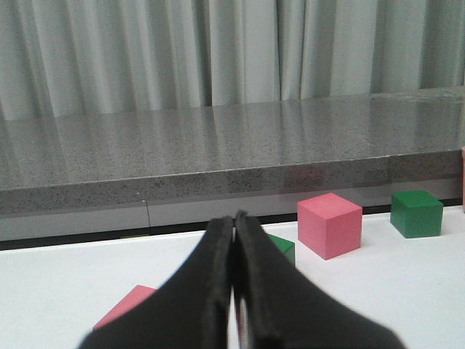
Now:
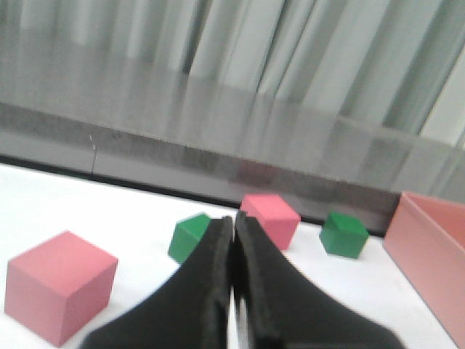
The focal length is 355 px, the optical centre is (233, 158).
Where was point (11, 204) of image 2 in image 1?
[86, 276]
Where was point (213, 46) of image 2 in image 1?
[226, 71]
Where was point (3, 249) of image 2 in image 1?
[88, 320]
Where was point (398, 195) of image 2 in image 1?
[459, 152]
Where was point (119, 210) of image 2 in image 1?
[183, 253]
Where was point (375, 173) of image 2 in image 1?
[427, 138]
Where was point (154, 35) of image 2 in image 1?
[170, 81]
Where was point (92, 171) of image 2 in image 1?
[150, 225]
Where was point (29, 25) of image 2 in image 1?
[61, 111]
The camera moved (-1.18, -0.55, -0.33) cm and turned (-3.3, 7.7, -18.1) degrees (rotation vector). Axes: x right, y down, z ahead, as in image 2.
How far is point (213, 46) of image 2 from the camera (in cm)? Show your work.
Same point in image 1: (226, 71)
Lens distortion: small
Without the rotation = (226, 71) rotated by (3.3, -7.7, 18.1) degrees = (210, 43)
Parallax in x = 210 - 213 = -3 px, too small to triangulate
Estimated depth ~ 109.9 cm
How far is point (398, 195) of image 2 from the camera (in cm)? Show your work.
Same point in image 1: (459, 152)
Lens distortion: small
Without the rotation = (459, 152) rotated by (3.3, -7.7, 18.1) degrees = (392, 191)
Parallax in x = 392 - 398 = -6 px, too small to triangulate
Estimated depth ~ 58.9 cm
